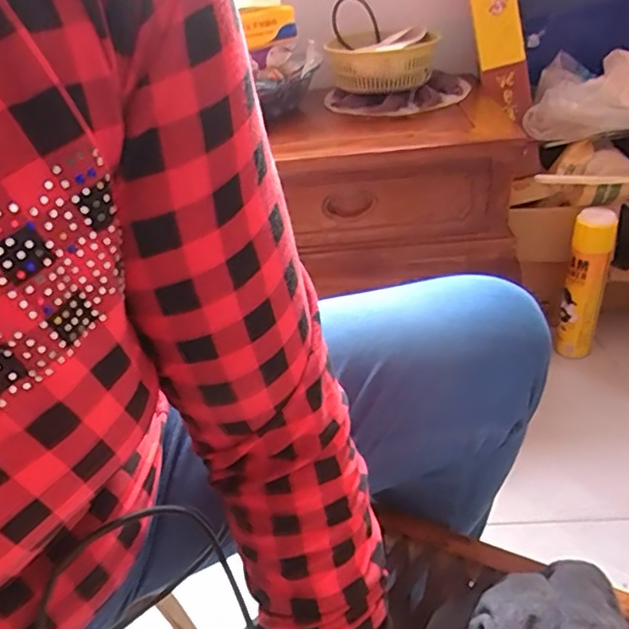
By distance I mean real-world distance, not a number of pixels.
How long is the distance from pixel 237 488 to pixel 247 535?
30 millimetres

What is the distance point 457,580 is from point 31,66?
45.8cm

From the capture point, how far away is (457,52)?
120.8cm

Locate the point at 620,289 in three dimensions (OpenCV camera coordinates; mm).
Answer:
(646, -53, 1208)

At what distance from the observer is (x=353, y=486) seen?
1.069 feet

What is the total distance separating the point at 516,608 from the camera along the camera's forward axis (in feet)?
1.212

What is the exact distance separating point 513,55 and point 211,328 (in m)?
1.097

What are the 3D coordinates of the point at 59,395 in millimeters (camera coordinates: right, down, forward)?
(-92, 29, 207)

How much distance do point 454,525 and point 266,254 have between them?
348 millimetres

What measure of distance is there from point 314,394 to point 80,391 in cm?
12.2

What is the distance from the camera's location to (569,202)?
1039mm

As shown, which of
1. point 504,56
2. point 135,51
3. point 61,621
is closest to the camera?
point 135,51

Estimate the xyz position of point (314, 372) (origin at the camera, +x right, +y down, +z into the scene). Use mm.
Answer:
(0, 30, 296)

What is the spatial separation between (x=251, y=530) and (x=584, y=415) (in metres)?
0.878

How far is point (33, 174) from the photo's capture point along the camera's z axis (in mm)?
173

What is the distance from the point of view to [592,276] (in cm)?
101.0

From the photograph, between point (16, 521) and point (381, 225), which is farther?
point (381, 225)

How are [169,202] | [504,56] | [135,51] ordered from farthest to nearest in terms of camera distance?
[504,56]
[169,202]
[135,51]

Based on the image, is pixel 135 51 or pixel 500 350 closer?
pixel 135 51

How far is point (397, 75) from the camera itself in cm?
105.2

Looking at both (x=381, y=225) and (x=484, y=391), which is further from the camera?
(x=381, y=225)

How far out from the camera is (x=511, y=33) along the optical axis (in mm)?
1108

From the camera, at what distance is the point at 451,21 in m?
1.214
